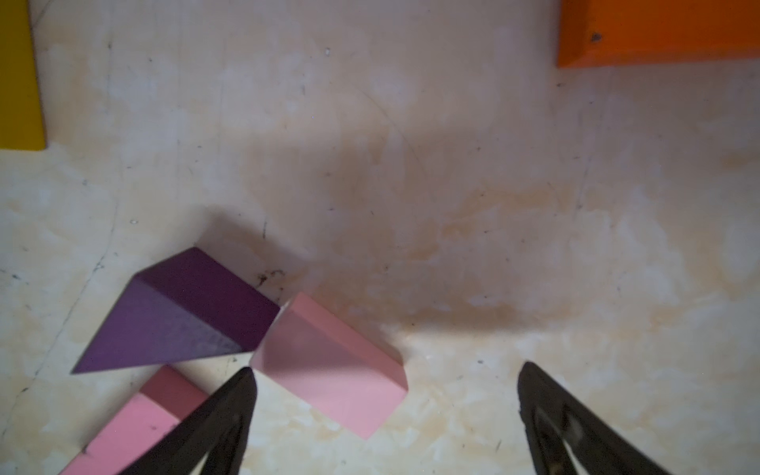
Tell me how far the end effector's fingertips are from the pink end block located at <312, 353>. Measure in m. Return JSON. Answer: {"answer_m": 0.029}
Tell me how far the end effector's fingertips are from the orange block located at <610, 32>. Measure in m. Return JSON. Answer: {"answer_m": 0.144}
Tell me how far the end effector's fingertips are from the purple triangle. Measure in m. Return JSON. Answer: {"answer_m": 0.069}
